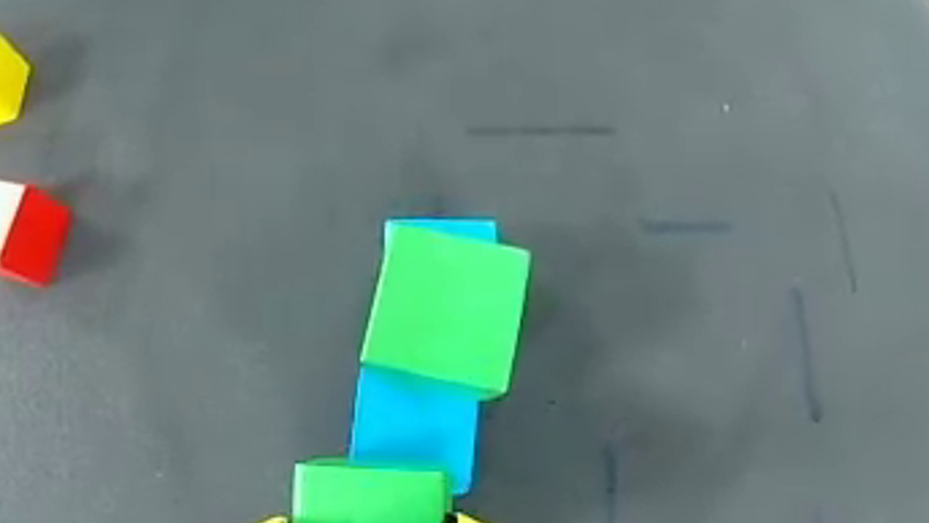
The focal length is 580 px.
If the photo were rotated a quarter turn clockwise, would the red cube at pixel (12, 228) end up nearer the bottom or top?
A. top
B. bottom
A.
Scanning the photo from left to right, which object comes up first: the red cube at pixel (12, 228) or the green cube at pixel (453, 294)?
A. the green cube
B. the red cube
B.
